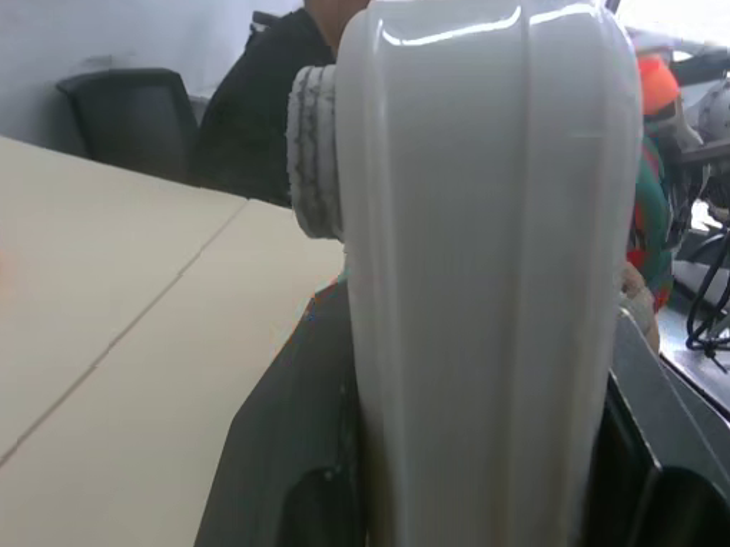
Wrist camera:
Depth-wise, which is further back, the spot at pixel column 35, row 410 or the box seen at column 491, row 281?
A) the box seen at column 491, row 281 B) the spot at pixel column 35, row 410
B
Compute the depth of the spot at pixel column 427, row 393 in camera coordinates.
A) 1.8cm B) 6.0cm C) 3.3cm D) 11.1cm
B
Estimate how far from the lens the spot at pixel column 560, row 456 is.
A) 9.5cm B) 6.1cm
B
